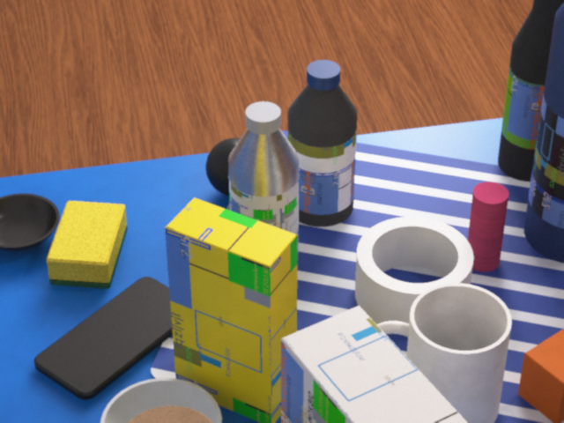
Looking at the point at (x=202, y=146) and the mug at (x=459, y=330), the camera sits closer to the mug at (x=459, y=330).
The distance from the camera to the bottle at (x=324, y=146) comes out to 1.24m.
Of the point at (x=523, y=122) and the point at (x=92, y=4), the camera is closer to the point at (x=523, y=122).
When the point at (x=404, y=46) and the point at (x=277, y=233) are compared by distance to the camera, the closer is the point at (x=277, y=233).
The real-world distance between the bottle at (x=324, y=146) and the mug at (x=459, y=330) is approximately 0.22m.
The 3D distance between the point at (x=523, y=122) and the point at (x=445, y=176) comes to 0.10m.
